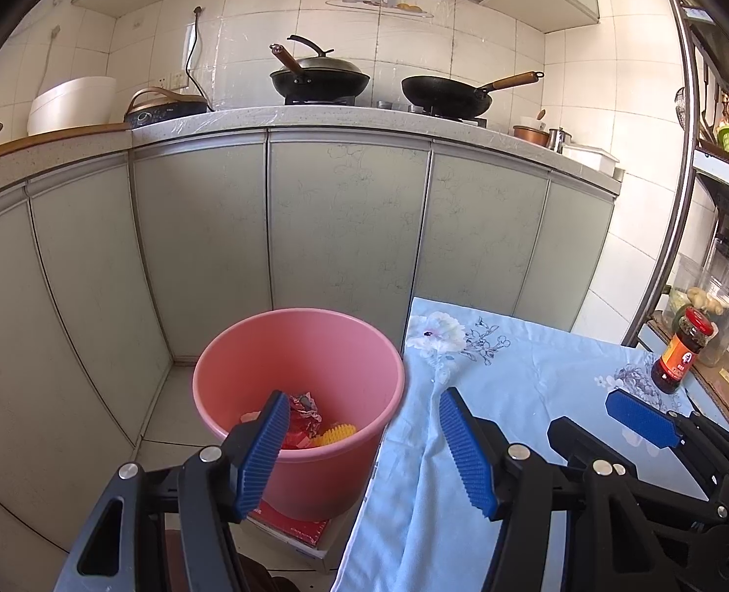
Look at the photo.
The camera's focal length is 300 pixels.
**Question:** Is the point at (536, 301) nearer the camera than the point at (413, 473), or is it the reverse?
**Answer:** point at (413, 473)

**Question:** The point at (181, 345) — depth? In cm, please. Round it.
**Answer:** 85

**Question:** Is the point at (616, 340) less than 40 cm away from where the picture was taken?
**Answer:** No.

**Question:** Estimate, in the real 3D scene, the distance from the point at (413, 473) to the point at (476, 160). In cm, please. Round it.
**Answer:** 75

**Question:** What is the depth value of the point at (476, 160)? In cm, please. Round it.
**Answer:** 71

